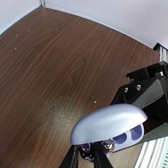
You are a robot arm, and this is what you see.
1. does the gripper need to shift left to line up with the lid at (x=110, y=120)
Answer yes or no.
no
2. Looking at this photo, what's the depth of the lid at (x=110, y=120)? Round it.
0.08 metres
